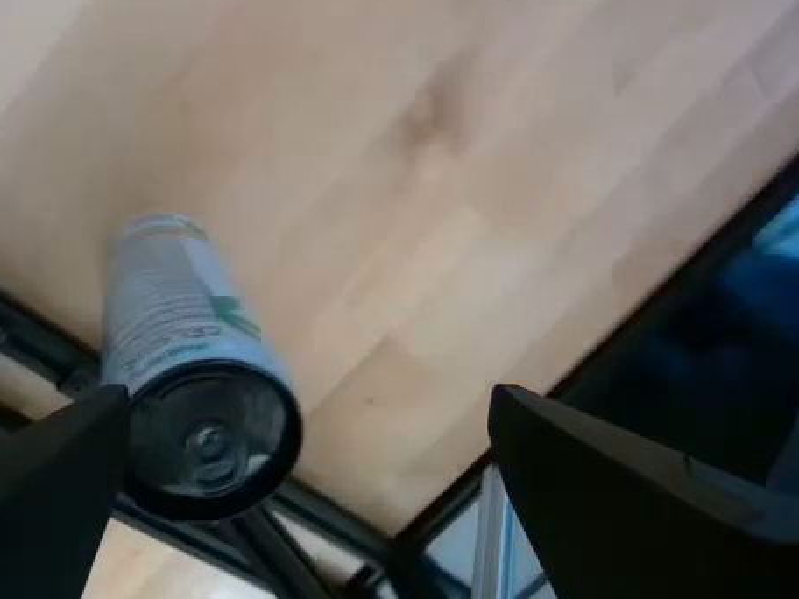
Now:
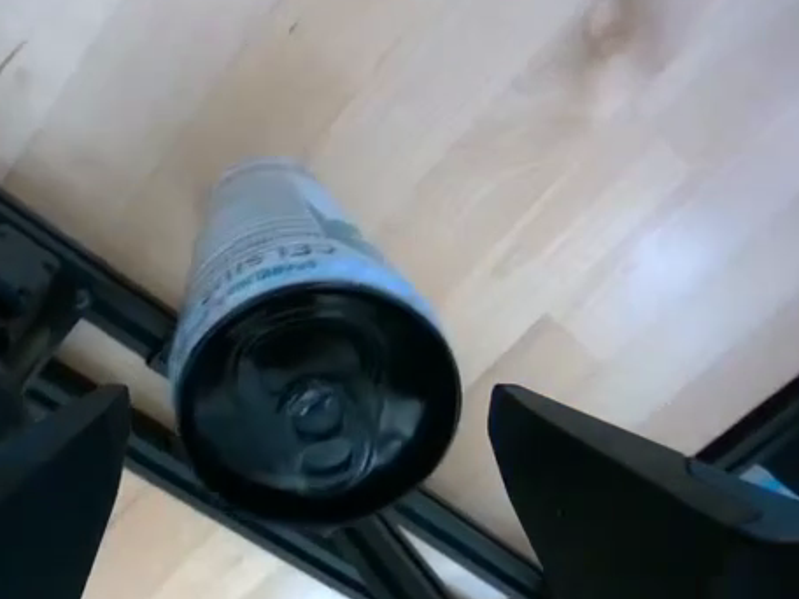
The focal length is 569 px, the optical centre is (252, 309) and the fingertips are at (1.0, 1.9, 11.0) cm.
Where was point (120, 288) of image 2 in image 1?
[32, 323]
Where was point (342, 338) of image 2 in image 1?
[226, 395]
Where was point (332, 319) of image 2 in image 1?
[219, 382]
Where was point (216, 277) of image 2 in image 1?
[136, 346]
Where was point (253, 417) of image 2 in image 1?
[164, 447]
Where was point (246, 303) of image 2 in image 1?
[162, 374]
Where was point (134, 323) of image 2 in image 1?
[45, 353]
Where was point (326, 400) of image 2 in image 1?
[215, 435]
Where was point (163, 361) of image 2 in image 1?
[76, 388]
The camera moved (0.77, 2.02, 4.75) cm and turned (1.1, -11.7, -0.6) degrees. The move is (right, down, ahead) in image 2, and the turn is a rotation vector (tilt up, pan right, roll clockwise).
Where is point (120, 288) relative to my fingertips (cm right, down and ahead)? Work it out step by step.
In image 1: (32, 323)
Lens distortion: small
Corrected for the turn = (32, 323) rotated by (-1.1, 11.7, 0.6) degrees = (157, 331)
Parallax in y = 331 − 288 = 43 px
Pixels from centre = 331 − 309 = 22 px
Depth = (focal length × move down − pixels from centre × move ahead) / parallax = (569 × 2.02 − 22 × 4.75) / 43 = (1149.38 − 104.5) / 43 = 1044.88 / 43 = 24.3 cm
Right of the camera = (x − centre x) × depth / focal length = (120 − 252) × 24.3 / 569 = -5.6 cm
Down from the camera = (y − centre y) × depth / focal length = (288 − 309) × 24.3 / 569 = -0.9 cm
From the fingertips = (right, down, depth) − fingertips = (-5.6, -0.9, 24.3) − (1.0, 1.9, 11.0) = (-6.6, -2.8, 13.3) cm
Between the fingers? no
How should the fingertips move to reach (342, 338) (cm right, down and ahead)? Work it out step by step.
In image 1: (226, 395)
Lens distortion: small
Corrected for the turn = (226, 395) rotated by (-1.1, 11.7, 0.6) degrees = (342, 408)
Parallax in y = 408 − 338 = 70 px
Pixels from centre = 408 − 309 = 99 px
Depth = (focal length × move down − pixels from centre × move ahead) / parallax = (569 × 2.02 − 99 × 4.75) / 70 = (1149.38 − 470.25) / 70 = 679.13 / 70 = 9.7 cm
Right of the camera = (x − centre x) × depth / focal length = (342 − 252) × 9.7 / 569 = 1.5 cm
Down from the camera = (y − centre y) × depth / focal length = (338 − 309) × 9.7 / 569 = 0.5 cm
From the fingertips = (right, down, depth) − fingertips = (1.5, 0.5, 9.7) − (1.0, 1.9, 11.0) = (0.5, -1.4, -1.3) cm
Between the fingers? maybe
